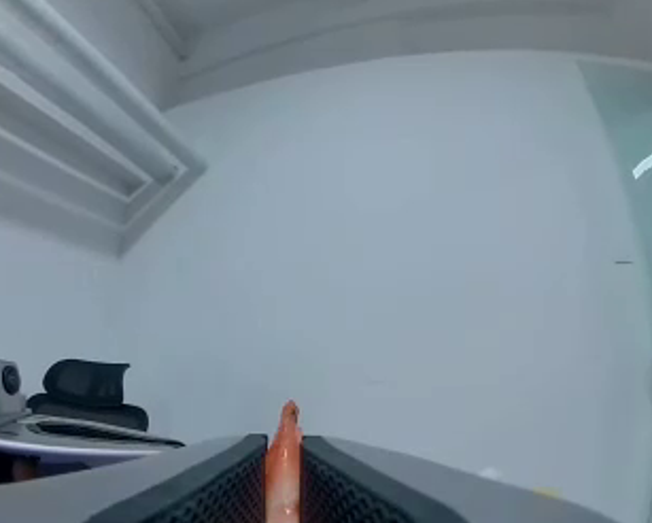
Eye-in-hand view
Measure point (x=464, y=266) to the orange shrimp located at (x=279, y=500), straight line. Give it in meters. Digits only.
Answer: 1.21
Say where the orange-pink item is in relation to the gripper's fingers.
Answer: Between the two fingers
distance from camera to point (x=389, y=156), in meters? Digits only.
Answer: 1.35
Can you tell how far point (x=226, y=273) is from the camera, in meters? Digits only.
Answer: 1.36
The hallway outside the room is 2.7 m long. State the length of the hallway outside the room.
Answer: 2.7 m
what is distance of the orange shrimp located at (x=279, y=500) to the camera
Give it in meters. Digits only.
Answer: 0.09
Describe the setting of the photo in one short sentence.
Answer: It is an indoor room with plain white walls and pipes or ducts near the ceiling.
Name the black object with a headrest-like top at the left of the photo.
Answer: An office chair
